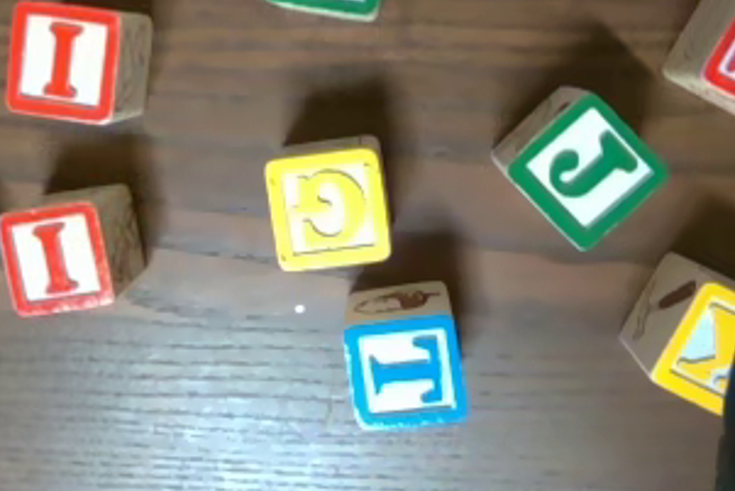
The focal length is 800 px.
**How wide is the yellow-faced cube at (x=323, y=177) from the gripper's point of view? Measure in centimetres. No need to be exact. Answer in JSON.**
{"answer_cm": 3}

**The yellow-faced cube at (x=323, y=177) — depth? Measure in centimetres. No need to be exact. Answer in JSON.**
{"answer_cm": 21}

